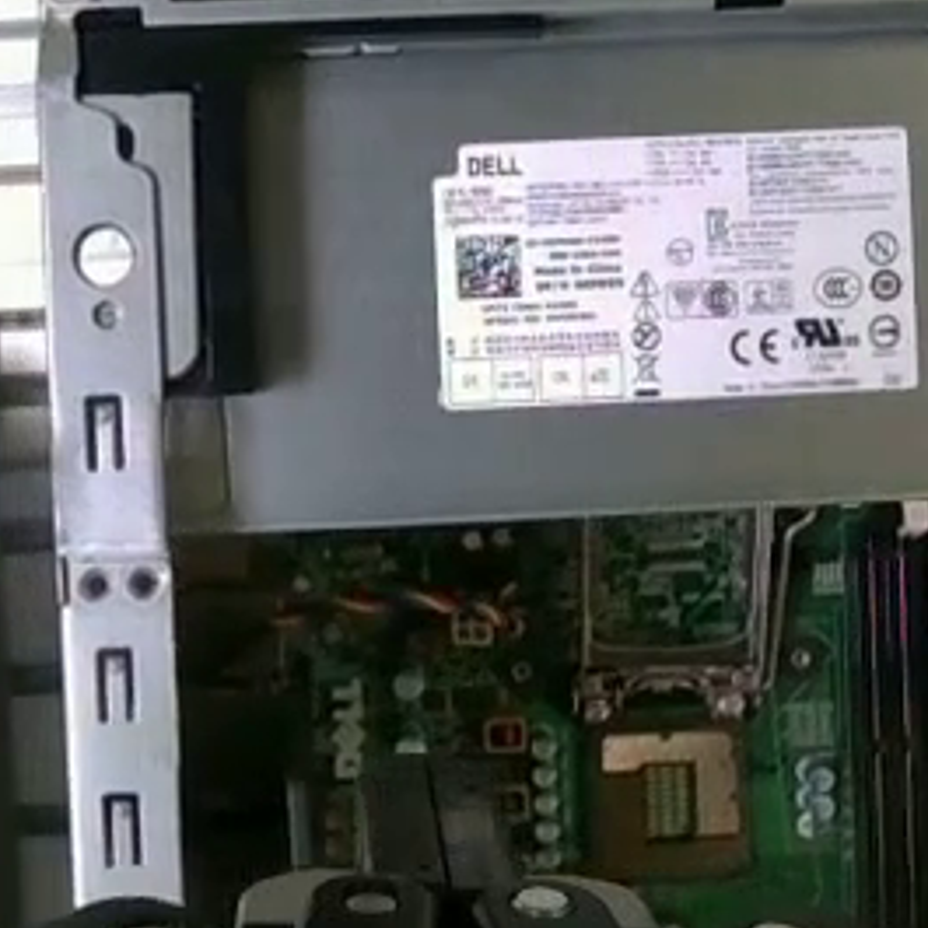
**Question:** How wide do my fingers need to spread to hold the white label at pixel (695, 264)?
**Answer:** 1.6 inches

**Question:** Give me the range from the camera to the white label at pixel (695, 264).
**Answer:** 8.8 inches

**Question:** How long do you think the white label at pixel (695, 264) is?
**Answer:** 3.0 inches

